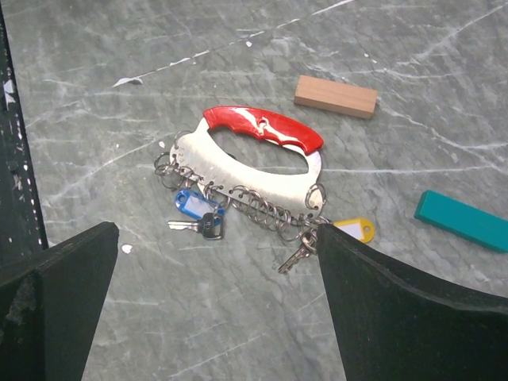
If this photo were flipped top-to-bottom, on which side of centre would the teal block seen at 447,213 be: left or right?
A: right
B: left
A
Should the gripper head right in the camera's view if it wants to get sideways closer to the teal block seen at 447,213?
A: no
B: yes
B
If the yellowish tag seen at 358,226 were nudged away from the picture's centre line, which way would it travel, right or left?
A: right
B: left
A
